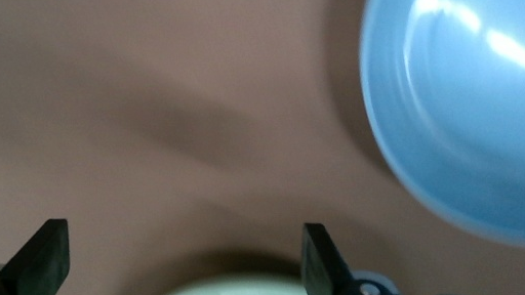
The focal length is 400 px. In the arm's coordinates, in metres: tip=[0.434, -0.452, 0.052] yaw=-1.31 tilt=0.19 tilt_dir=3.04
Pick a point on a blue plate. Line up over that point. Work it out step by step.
Blue plate: pixel (448, 36)
Spot straight below the gripper: (199, 175)
Gap right in the picture: about 0.119 m
Gap up in the picture: about 0.078 m
Picture right, in the arm's axes = (cos(yaw), sin(yaw)) = (cos(-1.31), sin(-1.31)) = (0.258, -0.966)
Picture up, in the arm's axes = (-sin(yaw), cos(yaw)) = (0.966, 0.258)
Move = gap right * picture right + gap up * picture up = 0.119 * (0.258, -0.966) + 0.078 * (0.966, 0.258) = (0.106, -0.095) m
New position = tip + move = (0.434, -0.452) + (0.106, -0.095) = (0.540, -0.547) m
Distance to move = sqrt(0.106^2 + (-0.095)^2) = 0.142 m
Already lined up (within 0.02 m)? 0.142 >= 0.02, so no
